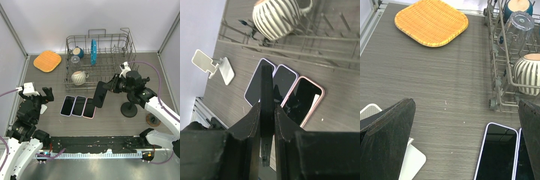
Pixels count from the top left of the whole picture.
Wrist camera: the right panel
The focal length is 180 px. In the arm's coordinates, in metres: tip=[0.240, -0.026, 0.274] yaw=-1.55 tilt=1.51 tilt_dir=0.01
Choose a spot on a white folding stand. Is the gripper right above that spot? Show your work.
White folding stand: pixel (410, 160)
Where the gripper would land: (449, 166)
Error right in the image ≈ -0.076 m
Error up in the image ≈ 0.009 m
Image right, in the arm's axes = (cos(yaw), sin(yaw)) = (cos(-1.55), sin(-1.55)) = (0.021, -1.000)
Image up, in the arm's axes = (-sin(yaw), cos(yaw)) = (1.000, 0.021)
Move = error right × image right + error up × image up = -0.076 × (0.021, -1.000) + 0.009 × (1.000, 0.021) = (0.007, 0.076) m
Target = tip + move = (0.240, -0.026) + (0.007, 0.076) = (0.247, 0.050) m
Length of the move = √(0.007² + 0.076²) = 0.076 m
Lined up (within 0.02 m)? 0.076 ≥ 0.02, so no
